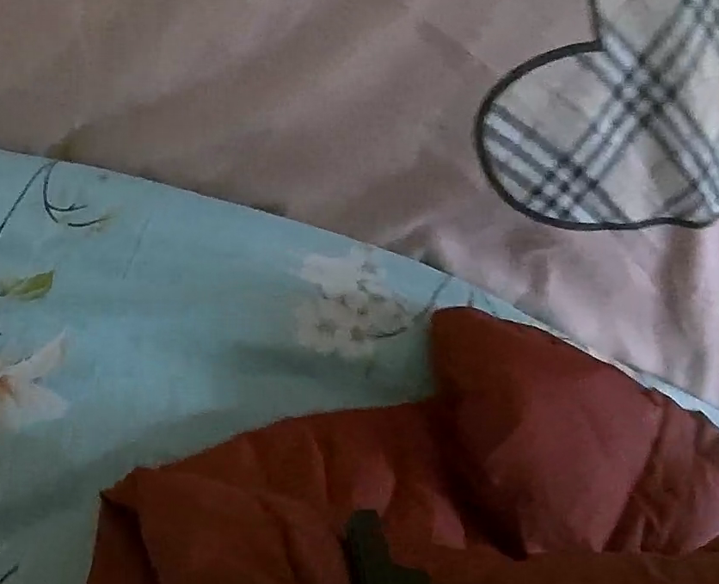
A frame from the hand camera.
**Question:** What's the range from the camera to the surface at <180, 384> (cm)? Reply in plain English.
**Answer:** The surface at <180, 384> sits 23.3 cm from the camera.

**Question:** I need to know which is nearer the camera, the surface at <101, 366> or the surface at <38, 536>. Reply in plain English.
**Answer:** Of the surface at <101, 366> and the surface at <38, 536>, the shallower in depth is the surface at <38, 536>.

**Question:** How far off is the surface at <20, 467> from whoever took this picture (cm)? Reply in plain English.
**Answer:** Relative to the camera, the surface at <20, 467> sits at a depth of 18.3 cm.

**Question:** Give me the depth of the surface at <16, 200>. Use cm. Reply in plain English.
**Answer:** The z-distance from the camera to the surface at <16, 200> is 24.8 cm.

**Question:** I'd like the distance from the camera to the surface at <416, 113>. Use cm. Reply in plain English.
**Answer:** Looking through the camera, the surface at <416, 113> is about 25.9 cm away.

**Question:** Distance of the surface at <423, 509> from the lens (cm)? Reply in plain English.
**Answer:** Seen from the camera, the surface at <423, 509> lies at a depth of 22.0 cm.

